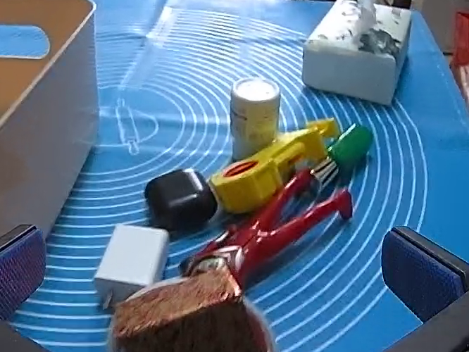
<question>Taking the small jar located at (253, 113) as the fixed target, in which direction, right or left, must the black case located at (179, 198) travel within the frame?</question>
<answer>Right</answer>
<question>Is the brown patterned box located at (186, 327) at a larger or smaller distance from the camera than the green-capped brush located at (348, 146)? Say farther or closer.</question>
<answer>Closer</answer>
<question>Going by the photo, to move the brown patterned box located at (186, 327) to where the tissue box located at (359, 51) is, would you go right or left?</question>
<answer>Right</answer>
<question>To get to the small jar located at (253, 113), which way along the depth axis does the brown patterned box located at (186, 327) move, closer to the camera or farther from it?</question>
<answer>Farther</answer>
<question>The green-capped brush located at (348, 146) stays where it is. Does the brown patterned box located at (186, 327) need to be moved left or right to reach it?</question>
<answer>Right</answer>
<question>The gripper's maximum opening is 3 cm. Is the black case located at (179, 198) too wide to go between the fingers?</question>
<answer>Yes</answer>
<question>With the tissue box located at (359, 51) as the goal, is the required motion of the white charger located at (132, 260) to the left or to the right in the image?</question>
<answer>Right</answer>
